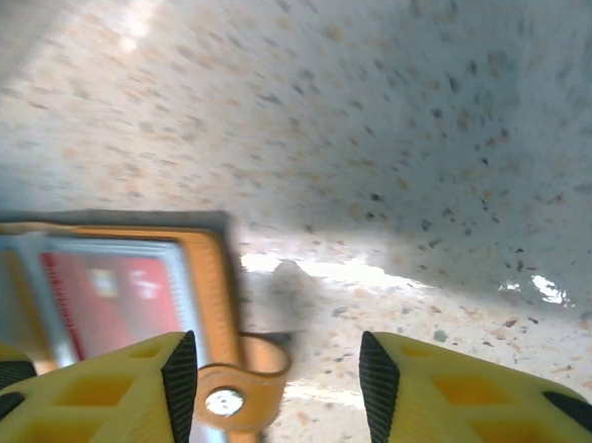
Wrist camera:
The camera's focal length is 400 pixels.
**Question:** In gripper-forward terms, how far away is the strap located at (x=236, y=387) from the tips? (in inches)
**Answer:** 0.6 inches

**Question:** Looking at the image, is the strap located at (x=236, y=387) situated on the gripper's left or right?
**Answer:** left

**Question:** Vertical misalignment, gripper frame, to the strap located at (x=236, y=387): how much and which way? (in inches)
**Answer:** down 1.3 inches

